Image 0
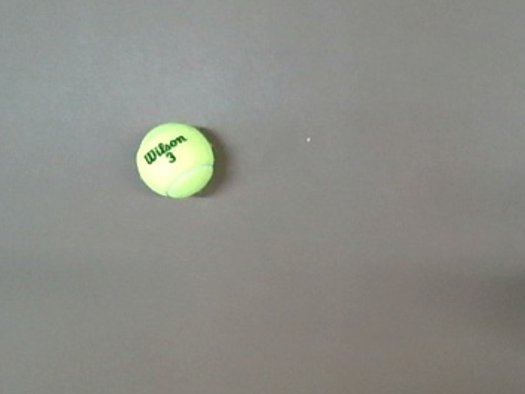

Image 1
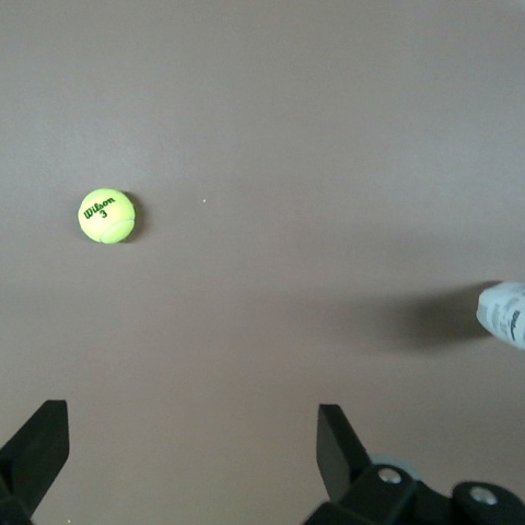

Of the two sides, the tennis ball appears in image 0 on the left.
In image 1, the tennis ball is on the left.
